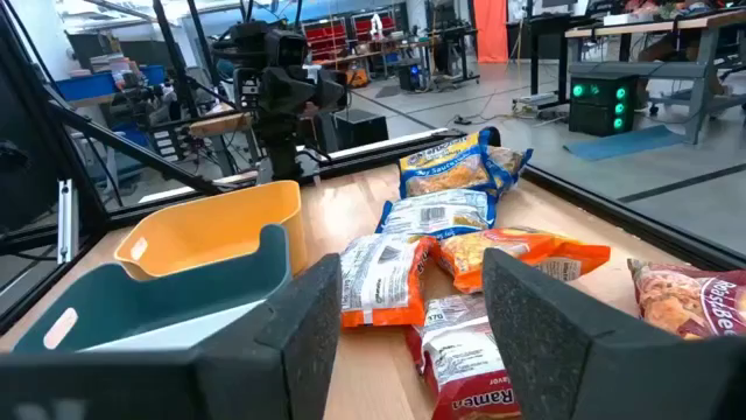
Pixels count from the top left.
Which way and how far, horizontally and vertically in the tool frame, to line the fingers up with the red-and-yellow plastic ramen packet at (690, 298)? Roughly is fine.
To line the gripper up with the red-and-yellow plastic ramen packet at (690, 298) in its own frame, it should move 8 inches right and 4 inches down.
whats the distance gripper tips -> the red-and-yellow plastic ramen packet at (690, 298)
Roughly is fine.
The red-and-yellow plastic ramen packet at (690, 298) lies roughly 10 inches from the fingertips.
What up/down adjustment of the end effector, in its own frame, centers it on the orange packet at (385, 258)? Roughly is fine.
In the tool frame, the vertical correction needed to align with the orange packet at (385, 258) is 5 inches down.
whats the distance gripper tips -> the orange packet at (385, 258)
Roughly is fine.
The orange packet at (385, 258) lies roughly 10 inches from the fingertips.
